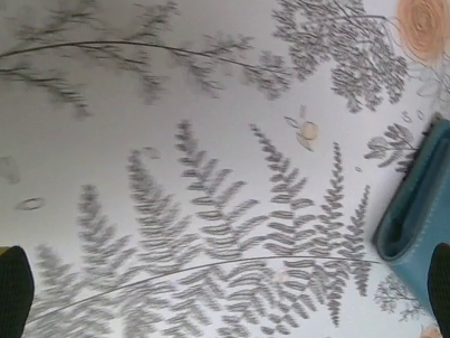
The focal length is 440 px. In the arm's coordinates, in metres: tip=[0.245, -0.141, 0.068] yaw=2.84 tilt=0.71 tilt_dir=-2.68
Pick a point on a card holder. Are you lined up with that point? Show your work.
Card holder: at (448, 200)
Spot straight below the gripper: (137, 216)
Offset right in the image ≈ 0.144 m
Offset up in the image ≈ -0.009 m (measured parallel to the ground, though from here the point appears above the landing spot)
Image right, in the arm's axes = (cos(yaw), sin(yaw)) = (cos(2.84), sin(2.84)) = (-0.955, 0.297)
Image up, in the arm's axes = (-sin(yaw), cos(yaw)) = (-0.297, -0.955)
Move = offset right × image right + offset up × image up = 0.144 × (-0.955, 0.297) + (-0.009) × (-0.297, -0.955) = (-0.135, 0.051) m
Goal = tip + move = (0.245, -0.141) + (-0.135, 0.051) = (0.110, -0.090) m
Length of the move = √((-0.135)² + 0.051²) = 0.144 m
Lined up (within 0.02 m)? 0.144 ≥ 0.02, so no
